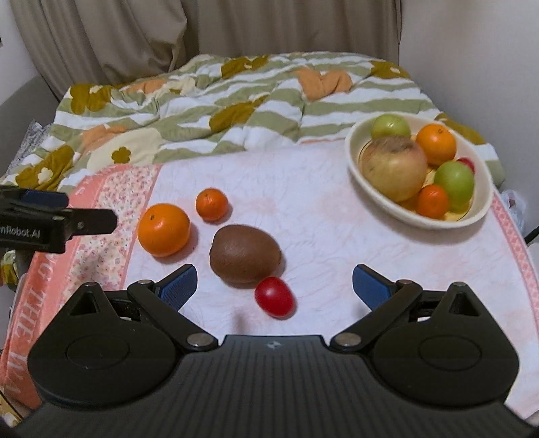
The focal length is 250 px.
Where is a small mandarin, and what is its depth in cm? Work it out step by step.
Position in the image: (212, 205)
Endpoints: (199, 216), (225, 195)
Apparent size = sqrt((225 - 199)**2 + (216 - 195)**2) = 33 px
True size ~ 3.6 cm
Distance from the camera = focal length * true size / apparent size = 250 * 3.6 / 33 = 27.3 cm
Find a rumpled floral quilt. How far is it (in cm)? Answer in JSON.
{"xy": [219, 107], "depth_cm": 77.9}
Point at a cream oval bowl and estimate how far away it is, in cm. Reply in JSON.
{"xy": [356, 175], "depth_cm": 24.9}
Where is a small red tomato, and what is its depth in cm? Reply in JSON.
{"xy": [275, 296], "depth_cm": 19.3}
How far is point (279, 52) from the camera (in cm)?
120.9
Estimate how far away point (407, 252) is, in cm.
22.3
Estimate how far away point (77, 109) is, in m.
0.80
